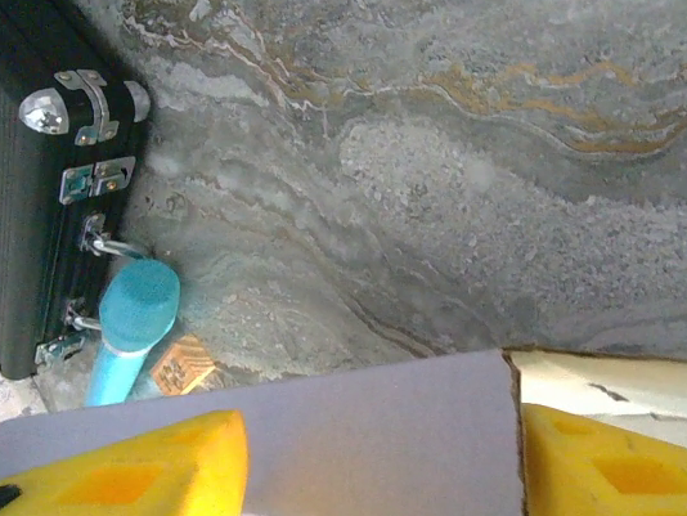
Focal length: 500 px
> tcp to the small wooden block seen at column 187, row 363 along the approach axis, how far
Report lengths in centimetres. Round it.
20 cm
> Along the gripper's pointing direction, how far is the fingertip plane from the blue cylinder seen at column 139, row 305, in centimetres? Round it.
18 cm
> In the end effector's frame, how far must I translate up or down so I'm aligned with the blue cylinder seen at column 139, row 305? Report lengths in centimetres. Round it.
Down 9 cm
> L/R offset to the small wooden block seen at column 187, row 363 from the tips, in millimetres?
Left 122 mm
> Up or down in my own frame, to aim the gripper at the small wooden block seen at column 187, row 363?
Down
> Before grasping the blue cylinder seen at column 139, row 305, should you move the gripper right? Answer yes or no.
No
